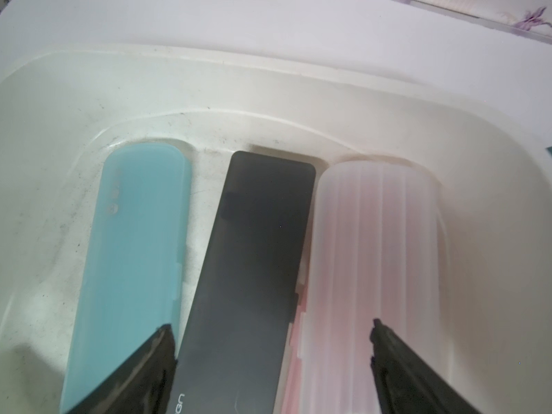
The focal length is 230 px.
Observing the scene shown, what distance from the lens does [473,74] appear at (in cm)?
22.4

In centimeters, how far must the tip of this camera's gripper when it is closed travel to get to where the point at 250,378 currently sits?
7.2

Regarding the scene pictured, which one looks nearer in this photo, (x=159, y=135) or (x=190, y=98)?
(x=190, y=98)

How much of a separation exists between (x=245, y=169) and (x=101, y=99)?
0.15 meters

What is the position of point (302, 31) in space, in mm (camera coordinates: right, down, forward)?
(27, -170, 242)

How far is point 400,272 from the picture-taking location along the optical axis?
14.5 cm

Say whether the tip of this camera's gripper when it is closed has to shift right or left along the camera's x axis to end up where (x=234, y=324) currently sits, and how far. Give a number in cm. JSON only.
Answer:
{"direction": "left", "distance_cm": 2.5}

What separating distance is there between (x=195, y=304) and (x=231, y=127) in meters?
0.13

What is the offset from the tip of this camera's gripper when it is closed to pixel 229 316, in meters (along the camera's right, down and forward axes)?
(-0.029, 0.019, 0.061)

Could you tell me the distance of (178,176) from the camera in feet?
0.63

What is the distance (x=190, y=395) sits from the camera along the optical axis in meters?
0.15

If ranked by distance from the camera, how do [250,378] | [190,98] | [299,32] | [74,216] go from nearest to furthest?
[250,378] < [190,98] < [74,216] < [299,32]

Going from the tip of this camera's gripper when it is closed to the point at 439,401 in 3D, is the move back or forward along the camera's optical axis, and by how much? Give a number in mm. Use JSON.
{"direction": "back", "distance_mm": 35}

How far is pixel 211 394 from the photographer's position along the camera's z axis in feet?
0.48

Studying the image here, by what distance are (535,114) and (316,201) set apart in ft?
0.71

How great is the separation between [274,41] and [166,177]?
0.17 m

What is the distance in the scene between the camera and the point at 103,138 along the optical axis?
217mm

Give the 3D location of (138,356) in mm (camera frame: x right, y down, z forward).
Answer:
(-46, 46, 75)

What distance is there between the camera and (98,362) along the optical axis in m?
0.16

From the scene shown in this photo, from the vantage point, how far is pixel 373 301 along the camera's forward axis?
0.470 ft

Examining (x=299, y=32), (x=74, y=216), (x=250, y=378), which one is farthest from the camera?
(x=299, y=32)

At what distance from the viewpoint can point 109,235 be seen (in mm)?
181

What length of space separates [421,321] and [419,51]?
9.16 inches

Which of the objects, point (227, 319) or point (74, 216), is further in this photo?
point (74, 216)

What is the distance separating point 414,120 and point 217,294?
164mm

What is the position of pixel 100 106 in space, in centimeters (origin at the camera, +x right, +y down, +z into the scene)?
(-16.5, -8.8, 21.0)

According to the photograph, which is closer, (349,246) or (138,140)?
(349,246)
